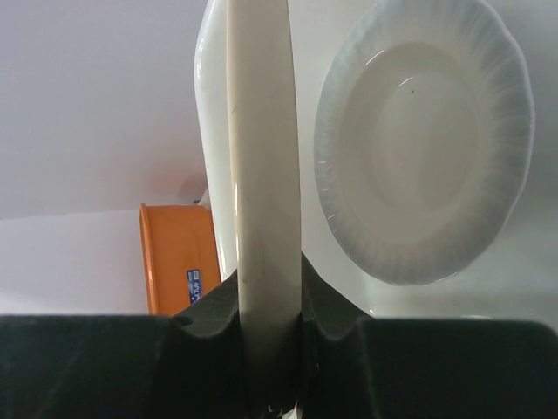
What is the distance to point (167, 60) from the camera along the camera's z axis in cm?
42.2

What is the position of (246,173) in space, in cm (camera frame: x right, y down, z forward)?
(-0.7, -0.9, 7.7)

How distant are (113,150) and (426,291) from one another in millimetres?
589

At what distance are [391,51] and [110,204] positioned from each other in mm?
920

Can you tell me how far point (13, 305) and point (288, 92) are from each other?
1069 mm

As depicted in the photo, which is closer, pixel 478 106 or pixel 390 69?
pixel 478 106

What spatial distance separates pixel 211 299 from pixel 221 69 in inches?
10.05

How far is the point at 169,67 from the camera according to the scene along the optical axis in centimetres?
43.6

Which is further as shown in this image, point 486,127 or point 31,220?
point 31,220

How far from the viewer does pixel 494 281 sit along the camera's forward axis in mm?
203

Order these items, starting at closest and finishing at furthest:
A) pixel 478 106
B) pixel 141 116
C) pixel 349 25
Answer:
pixel 478 106 → pixel 349 25 → pixel 141 116

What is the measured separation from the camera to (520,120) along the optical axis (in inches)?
5.45

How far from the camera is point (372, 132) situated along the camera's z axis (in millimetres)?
225

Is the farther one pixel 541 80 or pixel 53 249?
pixel 53 249

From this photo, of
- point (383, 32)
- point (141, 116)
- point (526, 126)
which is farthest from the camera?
point (141, 116)

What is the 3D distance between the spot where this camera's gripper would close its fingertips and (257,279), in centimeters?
7.2

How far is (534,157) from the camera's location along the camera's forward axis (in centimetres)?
17.7

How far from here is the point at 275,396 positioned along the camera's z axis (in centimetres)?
8.2

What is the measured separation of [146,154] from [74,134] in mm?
143

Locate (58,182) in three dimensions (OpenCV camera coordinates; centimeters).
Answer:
(-47.2, -6.5, 72.7)

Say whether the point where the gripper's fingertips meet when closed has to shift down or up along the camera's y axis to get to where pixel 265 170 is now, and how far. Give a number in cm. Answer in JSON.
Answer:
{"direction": "up", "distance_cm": 2.9}

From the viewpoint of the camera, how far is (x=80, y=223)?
0.960m

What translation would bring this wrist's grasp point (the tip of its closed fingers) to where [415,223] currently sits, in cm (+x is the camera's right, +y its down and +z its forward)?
(8.5, -1.3, 6.1)

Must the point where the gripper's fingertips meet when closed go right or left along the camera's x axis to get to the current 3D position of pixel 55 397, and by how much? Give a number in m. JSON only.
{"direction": "left", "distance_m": 0.018}

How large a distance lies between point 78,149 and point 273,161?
642 mm

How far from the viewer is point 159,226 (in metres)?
0.726

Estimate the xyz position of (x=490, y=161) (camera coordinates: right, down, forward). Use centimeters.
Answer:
(9.6, -2.3, 15.4)
